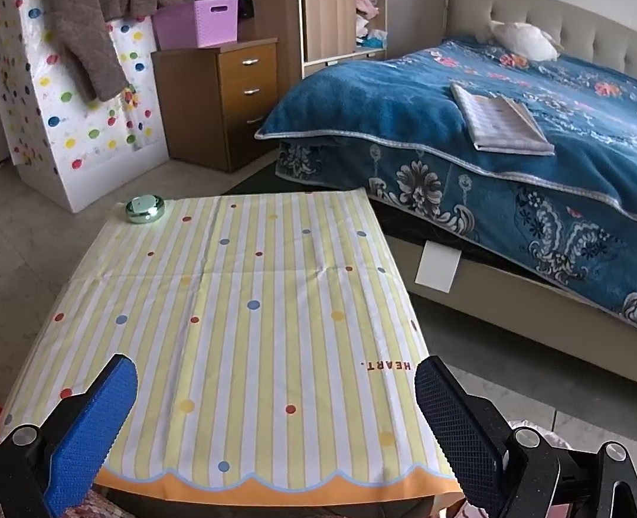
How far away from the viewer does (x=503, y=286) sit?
0.69 meters

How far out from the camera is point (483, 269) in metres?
0.69

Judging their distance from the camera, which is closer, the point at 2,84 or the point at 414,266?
the point at 414,266

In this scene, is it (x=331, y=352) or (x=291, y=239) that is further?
(x=291, y=239)

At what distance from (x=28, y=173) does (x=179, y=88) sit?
3.230ft

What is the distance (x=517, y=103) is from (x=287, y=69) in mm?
1185

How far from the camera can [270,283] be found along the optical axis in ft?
1.43

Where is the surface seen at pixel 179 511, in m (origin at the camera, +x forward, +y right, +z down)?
(0.539, -0.251, 0.489)

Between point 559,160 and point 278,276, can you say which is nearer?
point 278,276

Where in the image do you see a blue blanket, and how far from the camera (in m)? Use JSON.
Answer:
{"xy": [536, 167], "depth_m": 0.508}

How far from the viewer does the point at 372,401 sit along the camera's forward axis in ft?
1.03

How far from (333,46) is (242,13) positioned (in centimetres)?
51.4

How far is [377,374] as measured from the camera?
0.34 meters

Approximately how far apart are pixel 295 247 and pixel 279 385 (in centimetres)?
21.5

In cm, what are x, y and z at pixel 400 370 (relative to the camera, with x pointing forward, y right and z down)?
(34.6, 8.4, 11.0)

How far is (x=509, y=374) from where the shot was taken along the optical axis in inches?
31.40

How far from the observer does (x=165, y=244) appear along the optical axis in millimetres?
495

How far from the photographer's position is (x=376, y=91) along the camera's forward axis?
0.60 metres
